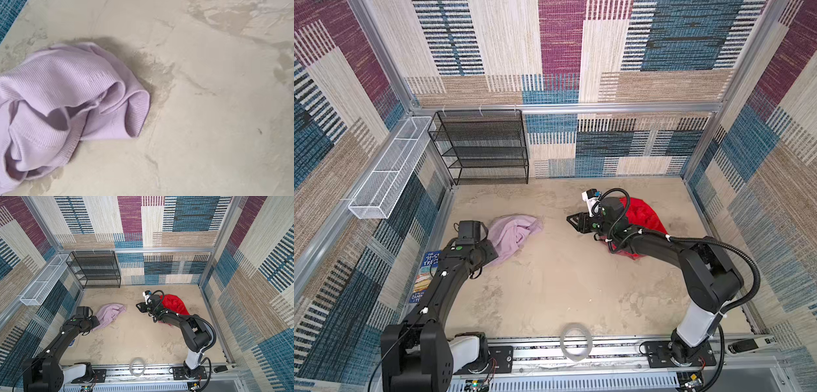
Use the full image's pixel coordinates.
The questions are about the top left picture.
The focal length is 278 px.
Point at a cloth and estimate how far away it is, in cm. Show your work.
Location: (51, 114)
Opposite edges: (16, 66), (60, 167)
Apparent span = √((60 − 16)² + (167 − 66)²) = 110 px
Physical span ≈ 11.6 cm
Depth = focal length × physical span ÷ apparent span = 278 × 11.6 ÷ 110 = 29.3 cm
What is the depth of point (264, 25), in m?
0.252
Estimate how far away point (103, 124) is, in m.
0.312
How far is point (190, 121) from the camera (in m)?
0.254
